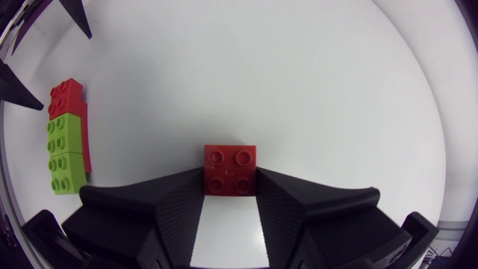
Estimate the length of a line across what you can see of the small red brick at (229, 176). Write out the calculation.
Physical span ≈ 3.2 cm
Edge pixels: (229, 145), (229, 196)
Span in pixels = 196 - 145 = 51 px
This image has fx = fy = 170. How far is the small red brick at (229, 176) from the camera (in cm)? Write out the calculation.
Distance = focal length × physical span / span in pixels = 170 × 3.2 / 51 = 10.7 cm
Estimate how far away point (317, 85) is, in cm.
14.3
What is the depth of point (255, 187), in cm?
9.9
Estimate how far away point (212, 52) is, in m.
0.137
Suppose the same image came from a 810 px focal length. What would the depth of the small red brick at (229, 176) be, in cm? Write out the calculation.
Distance = focal length × physical span / span in pixels = 810 × 3.2 / 51 = 50.8 cm
